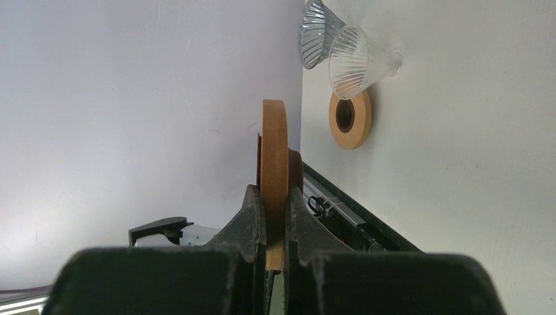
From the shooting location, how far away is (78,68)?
2.018ft

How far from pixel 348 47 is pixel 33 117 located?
0.680m

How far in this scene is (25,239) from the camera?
26.92 inches

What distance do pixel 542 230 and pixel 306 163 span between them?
20.51 inches

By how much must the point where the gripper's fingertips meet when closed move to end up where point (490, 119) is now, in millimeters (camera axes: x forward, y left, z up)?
(128, -209, 54)

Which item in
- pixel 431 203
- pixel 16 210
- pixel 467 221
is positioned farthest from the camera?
pixel 16 210

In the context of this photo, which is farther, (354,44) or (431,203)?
(354,44)

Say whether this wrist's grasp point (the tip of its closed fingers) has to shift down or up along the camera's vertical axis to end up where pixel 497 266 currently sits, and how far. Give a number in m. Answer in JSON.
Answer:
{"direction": "down", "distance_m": 0.093}

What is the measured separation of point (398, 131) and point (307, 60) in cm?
20.2

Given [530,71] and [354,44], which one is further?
[354,44]

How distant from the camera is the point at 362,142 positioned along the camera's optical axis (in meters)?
0.460

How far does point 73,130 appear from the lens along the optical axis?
0.647m

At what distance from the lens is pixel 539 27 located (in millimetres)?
233

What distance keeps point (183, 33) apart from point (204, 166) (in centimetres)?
33.5

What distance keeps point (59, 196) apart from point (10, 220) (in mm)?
115

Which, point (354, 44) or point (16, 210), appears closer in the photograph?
point (354, 44)

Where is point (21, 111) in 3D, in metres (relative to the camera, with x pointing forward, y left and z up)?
(0.606, 0.561, 0.099)

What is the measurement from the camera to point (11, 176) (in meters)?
0.636

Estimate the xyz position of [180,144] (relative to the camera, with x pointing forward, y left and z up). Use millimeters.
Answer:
(733, 259, 35)

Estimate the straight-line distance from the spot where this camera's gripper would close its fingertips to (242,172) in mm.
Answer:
669

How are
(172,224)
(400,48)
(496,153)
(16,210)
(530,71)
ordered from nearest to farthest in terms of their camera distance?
(530,71) → (496,153) → (400,48) → (172,224) → (16,210)

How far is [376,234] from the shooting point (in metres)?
0.474

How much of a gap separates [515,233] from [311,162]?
468 millimetres

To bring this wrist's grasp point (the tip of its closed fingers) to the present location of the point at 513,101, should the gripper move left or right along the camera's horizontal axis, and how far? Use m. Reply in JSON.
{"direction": "right", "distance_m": 0.215}

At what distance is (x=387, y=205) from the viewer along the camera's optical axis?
0.438m

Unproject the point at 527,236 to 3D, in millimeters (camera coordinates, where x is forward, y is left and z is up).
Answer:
(254, -224, -72)

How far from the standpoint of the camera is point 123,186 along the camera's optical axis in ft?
2.354
